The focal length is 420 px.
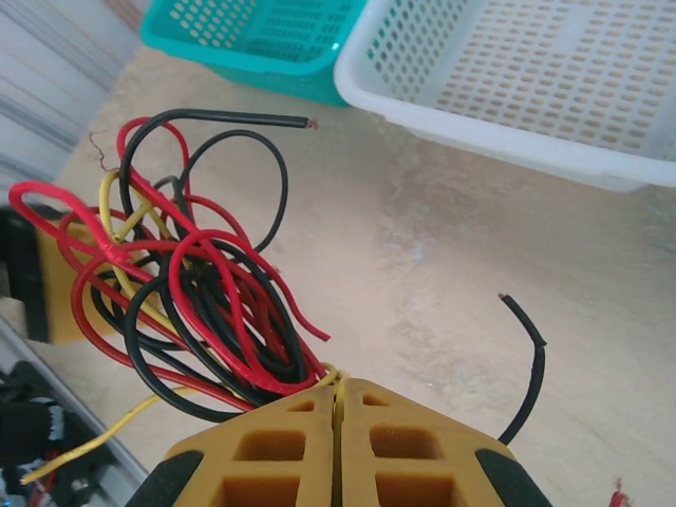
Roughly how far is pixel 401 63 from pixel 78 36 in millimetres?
534

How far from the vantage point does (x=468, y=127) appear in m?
0.27

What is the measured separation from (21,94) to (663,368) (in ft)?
2.61

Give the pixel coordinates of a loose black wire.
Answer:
(533, 370)

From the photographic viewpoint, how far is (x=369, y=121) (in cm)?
42.5

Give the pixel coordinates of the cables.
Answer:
(202,286)

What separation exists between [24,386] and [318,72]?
48.2 centimetres

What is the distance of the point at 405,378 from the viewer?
1.105ft

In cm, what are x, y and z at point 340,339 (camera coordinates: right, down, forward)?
(0.5, 7.8, 36.7)

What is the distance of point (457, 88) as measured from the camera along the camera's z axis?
1.281 feet

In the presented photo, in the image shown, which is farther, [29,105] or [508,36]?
[29,105]

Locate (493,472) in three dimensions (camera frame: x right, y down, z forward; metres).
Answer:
(0.022, 0.031, 0.058)

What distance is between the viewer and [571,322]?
0.998 ft

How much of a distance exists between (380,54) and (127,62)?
533 mm

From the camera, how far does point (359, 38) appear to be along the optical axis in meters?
0.32

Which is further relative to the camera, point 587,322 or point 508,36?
point 508,36

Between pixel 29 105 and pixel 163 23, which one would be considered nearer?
pixel 163 23

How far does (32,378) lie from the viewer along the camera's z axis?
0.48 m

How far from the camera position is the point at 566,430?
0.29m
